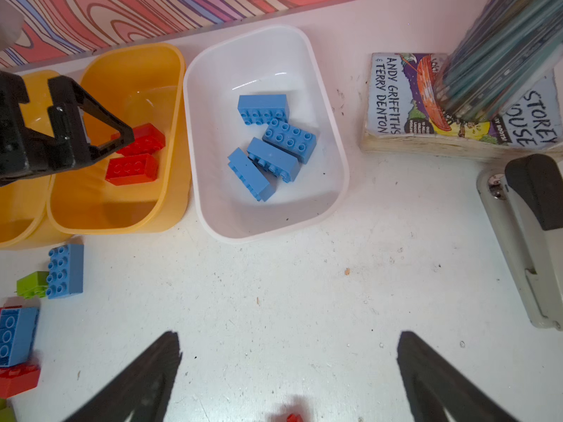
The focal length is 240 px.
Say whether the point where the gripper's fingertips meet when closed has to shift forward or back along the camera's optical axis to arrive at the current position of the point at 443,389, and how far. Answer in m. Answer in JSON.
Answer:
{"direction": "back", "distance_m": 0.026}

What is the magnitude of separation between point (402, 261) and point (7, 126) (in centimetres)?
35.9

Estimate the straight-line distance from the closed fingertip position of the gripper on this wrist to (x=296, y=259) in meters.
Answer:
0.19

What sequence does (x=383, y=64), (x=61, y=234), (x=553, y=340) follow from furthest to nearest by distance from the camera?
(x=61, y=234) > (x=383, y=64) > (x=553, y=340)

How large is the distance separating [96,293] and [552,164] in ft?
1.72

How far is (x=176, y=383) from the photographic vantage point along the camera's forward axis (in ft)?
0.91

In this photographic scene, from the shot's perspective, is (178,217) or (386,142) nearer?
(386,142)

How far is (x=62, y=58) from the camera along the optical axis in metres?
0.48

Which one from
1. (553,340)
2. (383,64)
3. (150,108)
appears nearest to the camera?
(553,340)

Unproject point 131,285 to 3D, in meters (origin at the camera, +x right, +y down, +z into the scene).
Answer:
(-0.198, 0.092, 0.318)

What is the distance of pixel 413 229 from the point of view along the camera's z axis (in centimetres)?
26.8

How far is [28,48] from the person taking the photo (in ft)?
1.54

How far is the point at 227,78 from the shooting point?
0.34 m

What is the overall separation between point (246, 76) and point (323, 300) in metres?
0.30

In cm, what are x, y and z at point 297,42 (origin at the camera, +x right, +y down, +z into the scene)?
(2.1, -19.7, 29.5)

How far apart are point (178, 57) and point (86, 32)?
0.949 ft

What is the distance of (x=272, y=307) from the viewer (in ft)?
0.91

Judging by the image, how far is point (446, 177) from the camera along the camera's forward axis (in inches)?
10.80

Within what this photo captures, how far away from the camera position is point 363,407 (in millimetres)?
238

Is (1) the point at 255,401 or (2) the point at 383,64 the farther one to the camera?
(2) the point at 383,64

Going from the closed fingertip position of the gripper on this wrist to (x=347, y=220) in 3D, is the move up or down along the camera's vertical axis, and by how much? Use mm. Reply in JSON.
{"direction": "up", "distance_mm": 39}

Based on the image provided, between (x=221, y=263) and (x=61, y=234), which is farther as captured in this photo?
(x=61, y=234)

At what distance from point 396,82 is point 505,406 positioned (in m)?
0.34

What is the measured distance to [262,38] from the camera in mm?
302

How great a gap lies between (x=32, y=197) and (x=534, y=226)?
650 millimetres

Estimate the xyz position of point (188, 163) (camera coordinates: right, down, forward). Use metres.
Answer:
(-0.123, -0.059, 0.314)

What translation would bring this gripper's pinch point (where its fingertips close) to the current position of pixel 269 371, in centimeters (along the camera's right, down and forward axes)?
(-1.3, 11.6, 16.7)
